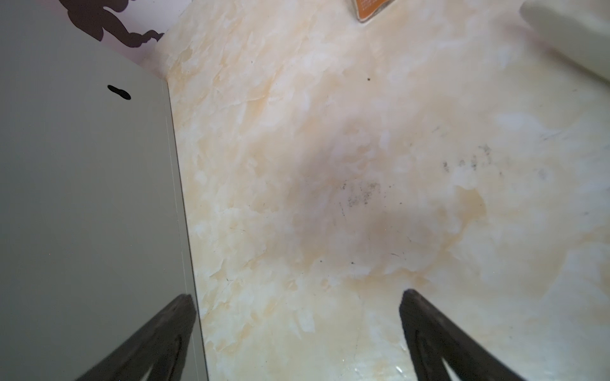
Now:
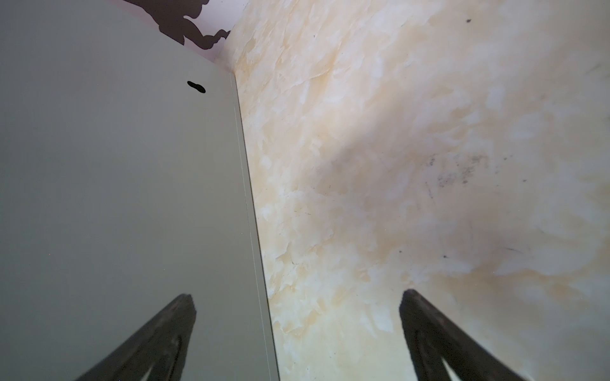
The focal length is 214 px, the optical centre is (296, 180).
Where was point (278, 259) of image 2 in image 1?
[212, 277]
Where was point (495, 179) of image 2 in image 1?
[384, 201]
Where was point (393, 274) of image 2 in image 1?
[316, 281]
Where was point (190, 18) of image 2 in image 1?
[113, 11]
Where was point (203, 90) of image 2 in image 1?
[128, 97]
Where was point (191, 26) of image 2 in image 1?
[114, 20]
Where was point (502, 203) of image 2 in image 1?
[388, 220]
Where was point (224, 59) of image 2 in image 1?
[155, 62]
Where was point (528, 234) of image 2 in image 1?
[402, 242]
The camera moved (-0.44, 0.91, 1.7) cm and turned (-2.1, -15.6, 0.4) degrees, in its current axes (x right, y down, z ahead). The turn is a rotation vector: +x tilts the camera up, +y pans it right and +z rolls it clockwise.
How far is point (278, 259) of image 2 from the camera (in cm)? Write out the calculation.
Match in image 1: (212, 277)
Lens distortion: small
With the camera's turn undone = (212, 277) rotated by (2.1, 15.6, -0.4) degrees = (275, 262)
Disparity in x = 275 − 278 = -3 px, too small to triangulate
Estimated depth ≈ 22.3 cm
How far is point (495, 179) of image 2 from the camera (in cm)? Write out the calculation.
Match in image 1: (384, 201)
Lens distortion: small
With the camera's turn undone = (384, 201) rotated by (2.1, 15.6, -0.4) degrees = (463, 195)
Disparity in x = 463 − 495 = -32 px
Pixels from centre = 463 − 296 = 167 px
Depth = (focal length × move right − pixels from centre × move ahead) / disparity = (214 × (-0.44) − 167 × 1.7) / (-32) = (-94.16 − 283.9) / (-32) = -378.06 / (-32) = 11.8 cm
